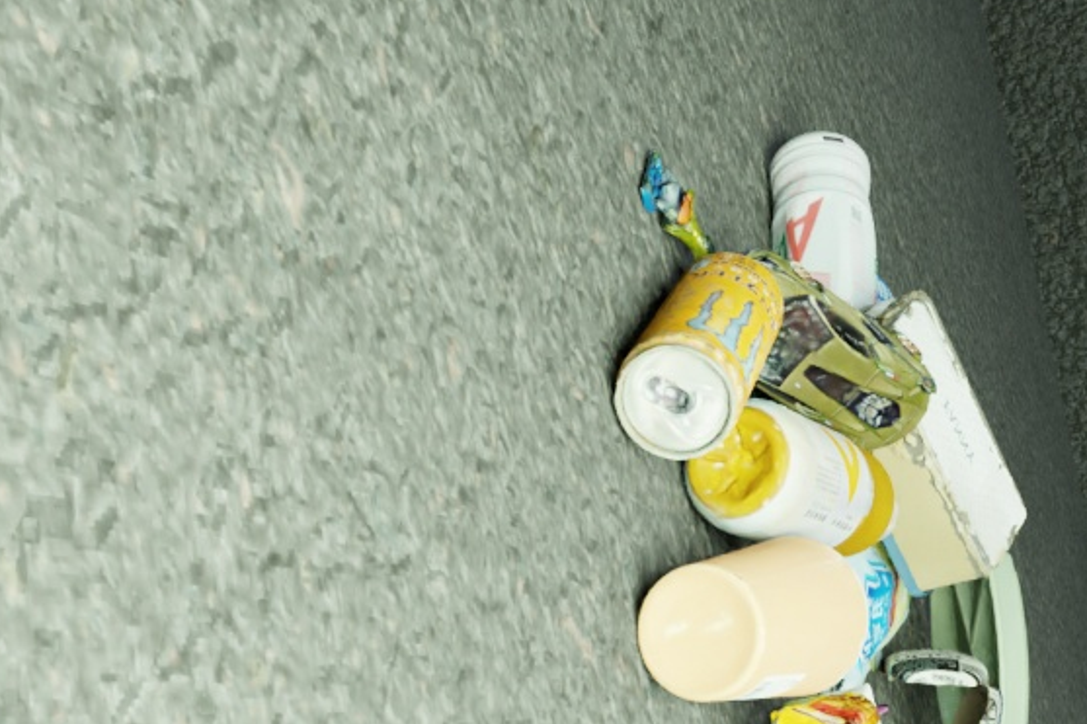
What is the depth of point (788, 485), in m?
0.910
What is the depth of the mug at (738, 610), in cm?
81.4
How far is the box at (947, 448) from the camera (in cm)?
108.2
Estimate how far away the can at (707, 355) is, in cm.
85.8
